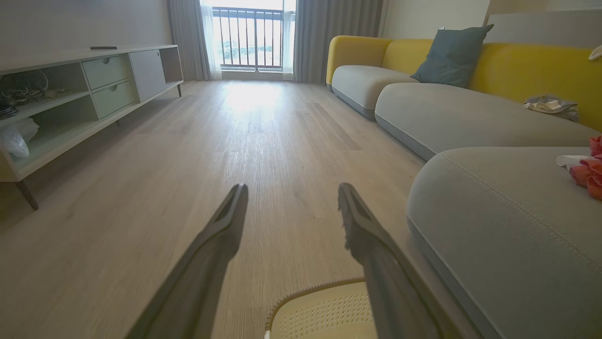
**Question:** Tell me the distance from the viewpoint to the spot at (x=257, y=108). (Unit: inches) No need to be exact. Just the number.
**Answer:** 84

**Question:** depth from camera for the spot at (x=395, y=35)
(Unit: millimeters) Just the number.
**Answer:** 2950

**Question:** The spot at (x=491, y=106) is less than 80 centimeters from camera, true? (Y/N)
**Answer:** N

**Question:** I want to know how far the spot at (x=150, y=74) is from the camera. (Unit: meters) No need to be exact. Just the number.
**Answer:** 1.63

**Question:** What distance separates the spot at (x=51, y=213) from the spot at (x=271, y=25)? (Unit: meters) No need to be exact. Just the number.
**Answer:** 3.34

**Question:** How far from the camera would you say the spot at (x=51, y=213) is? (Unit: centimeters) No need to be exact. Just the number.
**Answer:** 81

